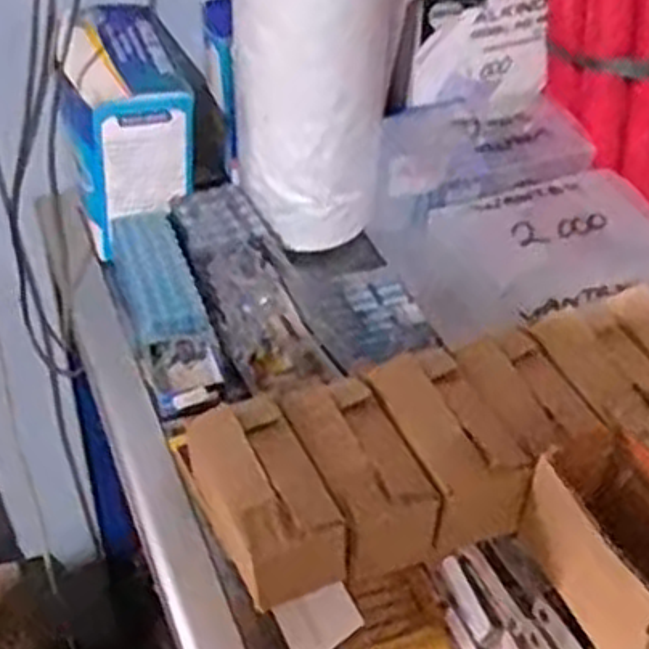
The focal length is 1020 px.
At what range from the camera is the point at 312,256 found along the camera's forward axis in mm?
765

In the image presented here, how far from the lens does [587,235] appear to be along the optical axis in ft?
2.116

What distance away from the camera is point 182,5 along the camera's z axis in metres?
0.779

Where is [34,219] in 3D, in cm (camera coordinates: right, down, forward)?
(-23.4, -8.4, 82.0)

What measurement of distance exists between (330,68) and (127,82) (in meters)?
0.138

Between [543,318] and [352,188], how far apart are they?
179 millimetres

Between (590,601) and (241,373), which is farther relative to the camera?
(241,373)

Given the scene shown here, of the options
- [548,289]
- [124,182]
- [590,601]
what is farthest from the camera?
[124,182]

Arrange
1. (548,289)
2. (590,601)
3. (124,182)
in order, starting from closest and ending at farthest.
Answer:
(590,601) → (548,289) → (124,182)

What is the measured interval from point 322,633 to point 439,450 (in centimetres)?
24.8

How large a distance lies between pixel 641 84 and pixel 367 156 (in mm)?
210

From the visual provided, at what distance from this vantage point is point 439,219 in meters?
0.680

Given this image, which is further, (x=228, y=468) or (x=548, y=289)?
(x=548, y=289)

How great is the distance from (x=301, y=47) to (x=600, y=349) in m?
0.257

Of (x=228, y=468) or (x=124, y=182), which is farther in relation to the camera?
(x=124, y=182)

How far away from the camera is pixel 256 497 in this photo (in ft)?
1.689

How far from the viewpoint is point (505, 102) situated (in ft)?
2.727

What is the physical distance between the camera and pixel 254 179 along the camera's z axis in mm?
723

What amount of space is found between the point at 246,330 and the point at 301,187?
0.363 feet

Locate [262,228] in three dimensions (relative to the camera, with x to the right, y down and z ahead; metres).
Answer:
(-0.043, -0.064, 0.702)

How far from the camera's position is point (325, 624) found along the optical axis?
28.53 inches

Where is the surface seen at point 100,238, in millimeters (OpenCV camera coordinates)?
(-164, -62, 748)

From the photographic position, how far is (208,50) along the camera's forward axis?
0.776 m
